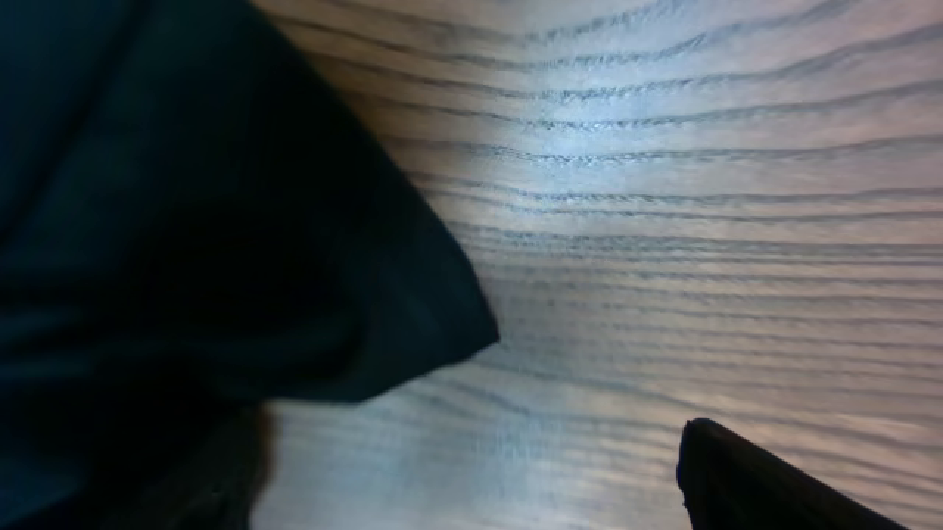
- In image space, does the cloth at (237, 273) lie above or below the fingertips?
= above
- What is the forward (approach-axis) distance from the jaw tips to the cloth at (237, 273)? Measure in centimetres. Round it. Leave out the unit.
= 4
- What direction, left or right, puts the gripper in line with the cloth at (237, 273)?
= left
